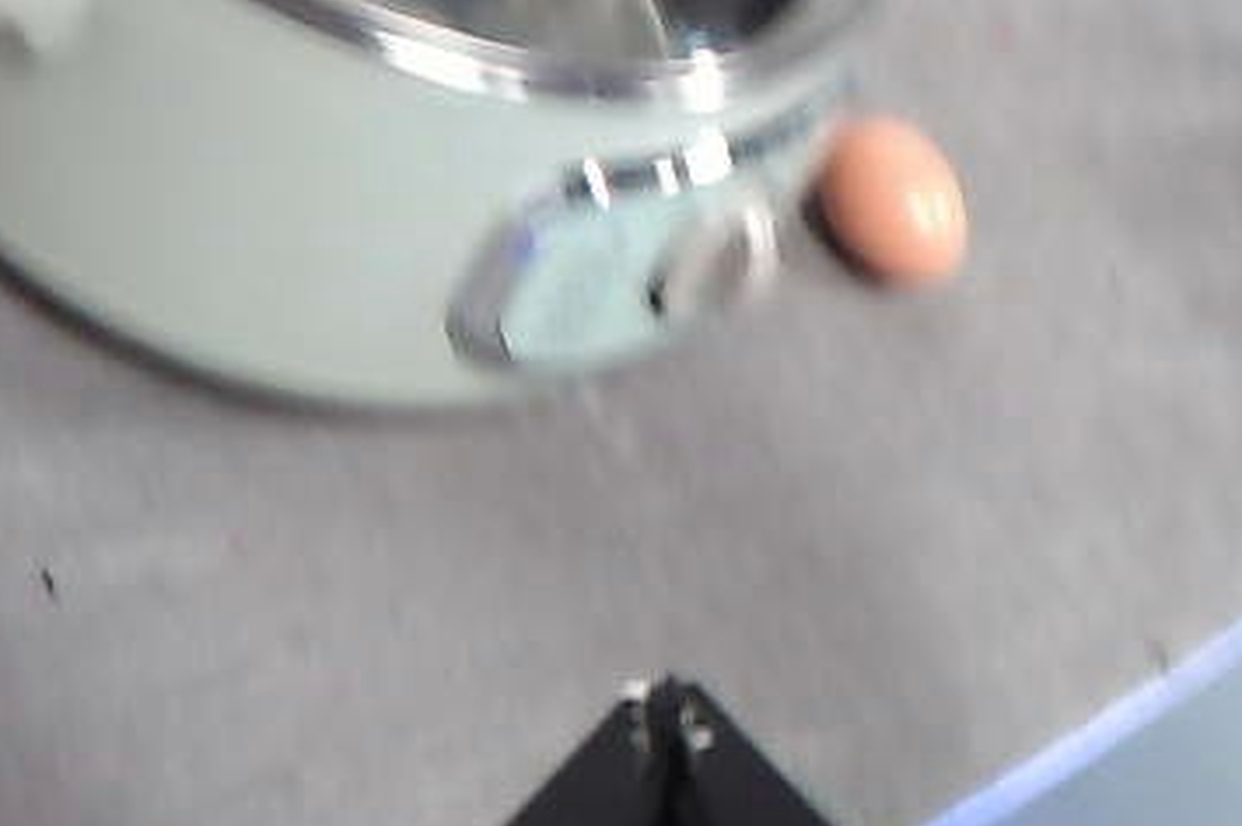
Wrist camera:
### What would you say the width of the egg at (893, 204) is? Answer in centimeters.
4.7 centimeters.

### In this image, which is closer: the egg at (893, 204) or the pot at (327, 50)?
The pot.

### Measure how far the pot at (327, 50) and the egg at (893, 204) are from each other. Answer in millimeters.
253 millimeters.

